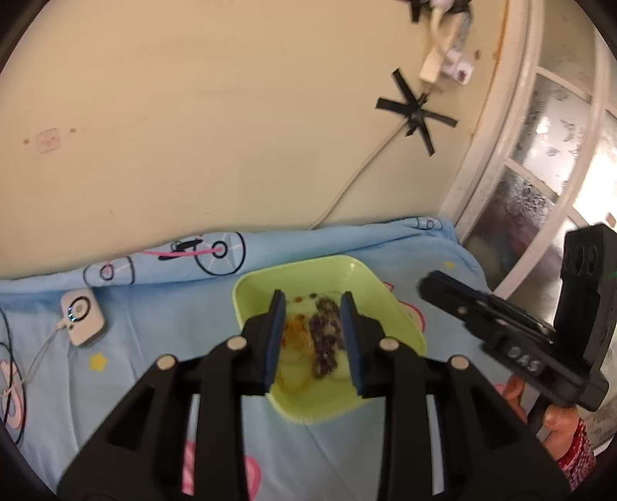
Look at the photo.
**Let me know the depth of the cream wall at pixel column 231, row 116. [mm] Roughly is fine. Just the number.**
219

**Would you say the point at column 207, row 359 lies more than 50 mm from where the camera is? (yes/no)**
Yes

**Of the point at column 323, row 212 and the light green tray at pixel column 390, row 308, which lies nearer to the camera?**
light green tray at pixel column 390, row 308

**What depth would a depth sensor at the camera report for the point at column 248, row 169? [mm] Roughly is fine. Just the number.**
271

**Range to the point at column 393, row 73? [mm] Roughly is fine. Just the number.**
257

**Camera distance of the point at column 253, row 115? [mm] Roughly is fine. Just the number.**
228

**I'd like the distance from the camera to the point at column 155, row 291. [mm] Roughly is fine. Just the number.**
253

